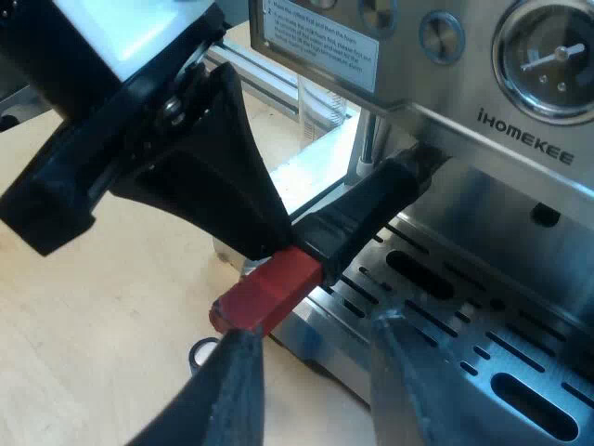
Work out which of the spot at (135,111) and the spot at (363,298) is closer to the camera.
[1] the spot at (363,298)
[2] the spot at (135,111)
[2] the spot at (135,111)
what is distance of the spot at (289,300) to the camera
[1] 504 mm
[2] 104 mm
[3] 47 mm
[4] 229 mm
[4] 229 mm
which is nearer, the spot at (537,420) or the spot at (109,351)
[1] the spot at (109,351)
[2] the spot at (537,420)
[2] the spot at (537,420)
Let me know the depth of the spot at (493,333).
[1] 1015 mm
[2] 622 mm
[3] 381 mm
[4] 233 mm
[3] 381 mm
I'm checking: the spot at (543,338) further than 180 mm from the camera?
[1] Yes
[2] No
[1] Yes
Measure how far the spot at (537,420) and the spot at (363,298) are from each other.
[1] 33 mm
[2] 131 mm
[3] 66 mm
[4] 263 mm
[2] 131 mm
